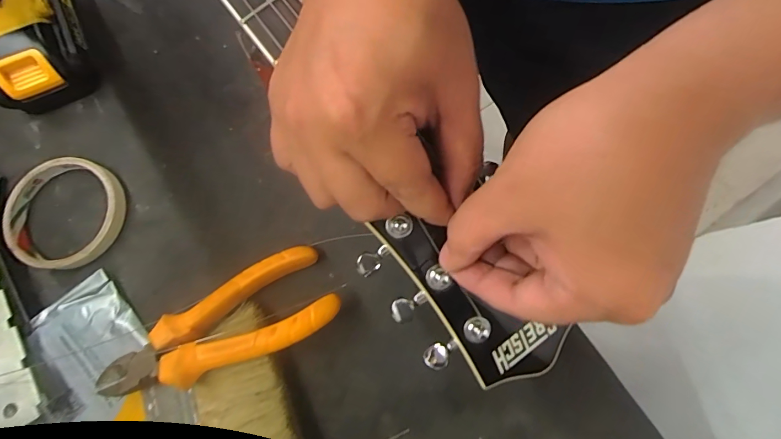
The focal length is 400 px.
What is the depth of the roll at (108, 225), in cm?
30.2
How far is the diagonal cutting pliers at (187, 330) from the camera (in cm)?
26.6
